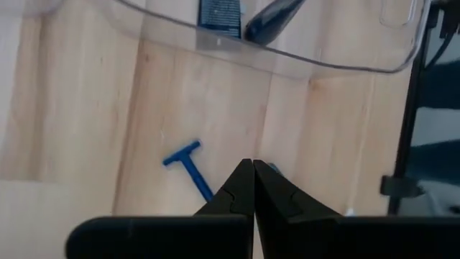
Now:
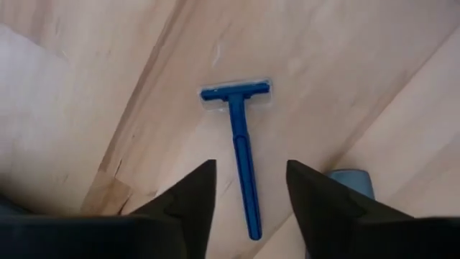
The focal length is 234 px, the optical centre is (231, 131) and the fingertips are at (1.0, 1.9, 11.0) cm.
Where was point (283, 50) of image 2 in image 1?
[198, 120]
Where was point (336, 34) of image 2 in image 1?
[221, 102]
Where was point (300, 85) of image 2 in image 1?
[215, 134]
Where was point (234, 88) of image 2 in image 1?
[181, 151]
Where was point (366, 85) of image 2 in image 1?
[248, 119]
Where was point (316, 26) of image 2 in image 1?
[209, 102]
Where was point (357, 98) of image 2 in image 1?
[248, 127]
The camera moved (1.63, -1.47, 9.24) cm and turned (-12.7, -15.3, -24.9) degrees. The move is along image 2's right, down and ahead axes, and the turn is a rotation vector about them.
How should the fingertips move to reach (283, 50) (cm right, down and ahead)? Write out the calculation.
Match in image 1: (198, 120)
Lens distortion: small, but the point shifts too little to triangulate reliably
Estimated depth ≈ 13.3 cm
Right of the camera = (x - centre x) * depth / focal length = (283 - 231) * 13.3 / 234 = 3.0 cm
Down from the camera = (y - centre y) * depth / focal length = (50 - 131) * 13.3 / 234 = -4.6 cm
From the fingertips = (right, down, depth) - fingertips = (3.0, -4.6, 13.3) - (1.0, 1.9, 11.0) = (2.0, -6.5, 2.3) cm
Would closing now pinch that exact spot? no
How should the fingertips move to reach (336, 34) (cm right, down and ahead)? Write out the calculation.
Match in image 1: (221, 102)
Lens distortion: small
With the camera's turn undone = (221, 102) rotated by (12.7, 15.3, 24.9) degrees = (310, 59)
Parallax in x = 310 - 336 = -26 px
Pixels from centre = 310 - 231 = 79 px
Depth = (focal length * move right - pixels from centre * move ahead) / parallax = (234 * 1.63 - 79 * 9.24) / (-26) = (381.42 - 729.96) / (-26) = -348.54 / (-26) = 13.4 cm
Right of the camera = (x - centre x) * depth / focal length = (336 - 231) * 13.4 / 234 = 6.0 cm
Down from the camera = (y - centre y) * depth / focal length = (34 - 131) * 13.4 / 234 = -5.6 cm
From the fingertips = (right, down, depth) - fingertips = (6.0, -5.6, 13.4) - (1.0, 1.9, 11.0) = (5.0, -7.5, 2.4) cm
Would closing now pinch that exact spot? no
